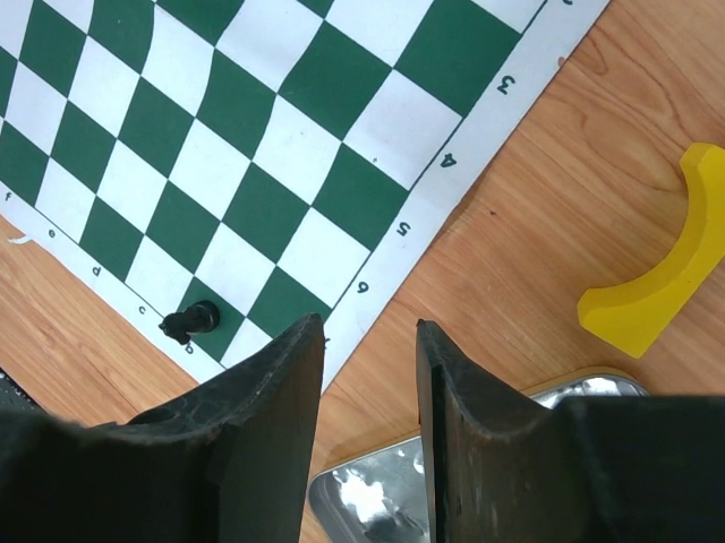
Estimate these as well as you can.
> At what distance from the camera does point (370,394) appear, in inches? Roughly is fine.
~10 in
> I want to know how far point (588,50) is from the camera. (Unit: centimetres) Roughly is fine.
~17 cm
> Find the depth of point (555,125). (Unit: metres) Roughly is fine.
~0.19 m
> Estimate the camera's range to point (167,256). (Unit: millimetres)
~272 mm
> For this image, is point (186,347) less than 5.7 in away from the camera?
No
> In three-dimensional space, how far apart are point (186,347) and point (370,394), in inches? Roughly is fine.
~4 in
